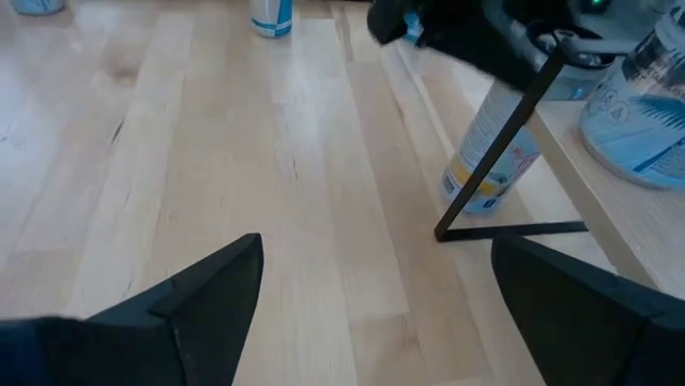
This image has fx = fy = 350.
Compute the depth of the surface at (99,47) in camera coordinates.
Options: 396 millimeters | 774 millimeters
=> 396 millimeters
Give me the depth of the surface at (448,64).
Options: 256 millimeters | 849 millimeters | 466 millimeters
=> 466 millimeters
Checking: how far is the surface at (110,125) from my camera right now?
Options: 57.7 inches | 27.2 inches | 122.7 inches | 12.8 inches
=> 12.8 inches
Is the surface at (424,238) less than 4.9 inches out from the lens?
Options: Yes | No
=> No
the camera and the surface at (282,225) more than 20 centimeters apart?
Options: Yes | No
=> Yes
